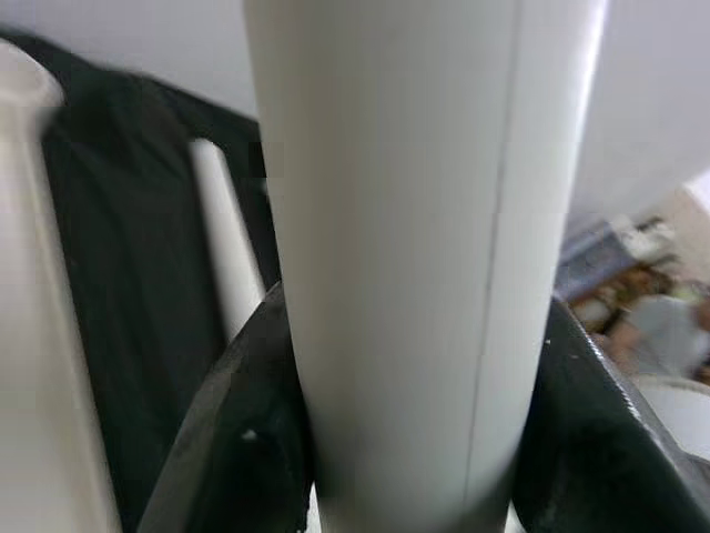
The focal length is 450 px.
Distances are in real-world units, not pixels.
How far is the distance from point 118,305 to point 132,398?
6.3cm

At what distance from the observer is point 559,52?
5.2 centimetres

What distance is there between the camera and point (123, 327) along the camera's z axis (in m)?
0.277

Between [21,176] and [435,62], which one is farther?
[21,176]

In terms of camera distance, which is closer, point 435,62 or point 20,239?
point 435,62

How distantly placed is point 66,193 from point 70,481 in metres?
0.195

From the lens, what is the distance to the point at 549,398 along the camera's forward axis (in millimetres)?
58

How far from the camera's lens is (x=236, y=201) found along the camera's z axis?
44.0cm

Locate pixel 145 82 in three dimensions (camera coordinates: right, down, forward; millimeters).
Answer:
(-213, -177, 440)

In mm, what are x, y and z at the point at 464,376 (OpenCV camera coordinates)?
(12, 13, 54)

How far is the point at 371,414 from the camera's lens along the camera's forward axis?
5.6cm

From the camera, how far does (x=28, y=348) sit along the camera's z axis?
22.3 centimetres

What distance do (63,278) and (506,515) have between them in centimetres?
27.4

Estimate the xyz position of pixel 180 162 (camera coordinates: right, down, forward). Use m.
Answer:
(-0.171, -0.094, 0.420)

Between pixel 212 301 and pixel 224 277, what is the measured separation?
1.03 inches

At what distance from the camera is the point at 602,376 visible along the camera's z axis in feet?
0.190

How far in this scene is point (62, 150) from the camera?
32.8 cm

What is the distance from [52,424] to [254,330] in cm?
20.5

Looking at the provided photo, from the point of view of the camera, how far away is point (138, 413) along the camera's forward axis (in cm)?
24.7

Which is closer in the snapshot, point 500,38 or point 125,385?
point 500,38

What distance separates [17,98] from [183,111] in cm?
19.2
